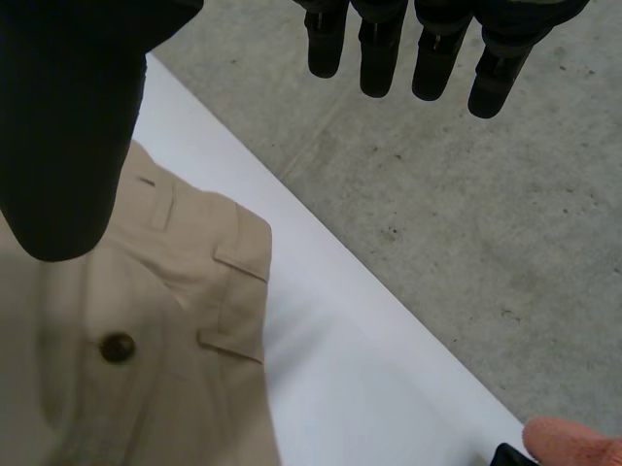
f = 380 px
**Question:** Which of point (388, 265) or point (190, 35) is the shorter distance from the camera?
**Answer:** I'd say point (388, 265).

**Question:** Does point (407, 101) or point (306, 362) sit farther from the camera?
**Answer:** Point (407, 101) is the more distant one.

**Question:** How far into the scene is point (192, 22), counting from the camera?
**Answer:** Looks like 72.8 cm.

**Question:** Can you measure point (187, 147) to point (306, 362)?
**Answer:** Approximately 36.3 cm.

**Question:** how far point (192, 22) from point (407, 101)
**Answer:** Approximately 44.8 cm.

**Question:** Point (543, 362) to point (190, 35), how far?
**Answer:** That's roughly 82.8 cm.

